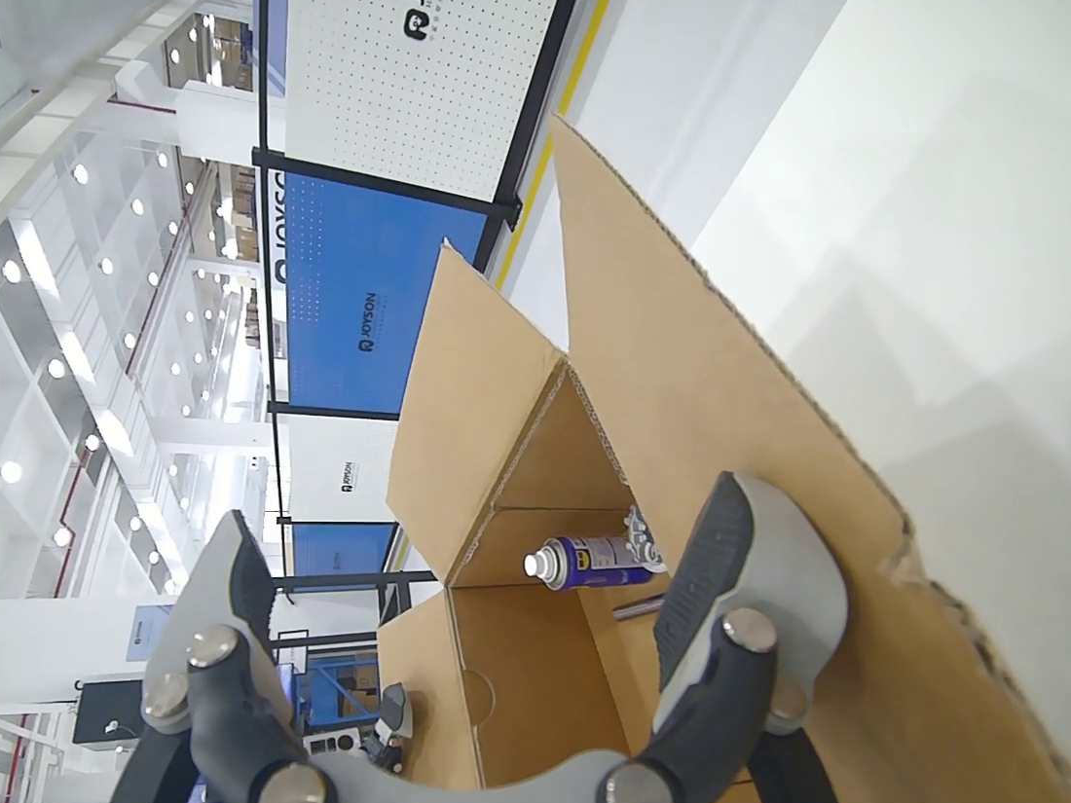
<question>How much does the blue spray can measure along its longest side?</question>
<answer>The overall length of the blue spray can works out to 9.2 centimeters.</answer>
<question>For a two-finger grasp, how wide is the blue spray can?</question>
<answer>The width across the blue spray can works out to 3.7 centimeters.</answer>
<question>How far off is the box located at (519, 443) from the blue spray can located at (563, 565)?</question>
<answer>Straight-line distance, the blue spray can located at (563, 565) to the box located at (519, 443): 11.3 centimeters.</answer>
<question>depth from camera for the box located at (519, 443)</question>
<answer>Along the camera's viewing axis, the box located at (519, 443) is 31.9 centimeters out.</answer>
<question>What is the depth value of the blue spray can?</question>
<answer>From where the picture was taken, the blue spray can is about 37.1 centimeters away.</answer>
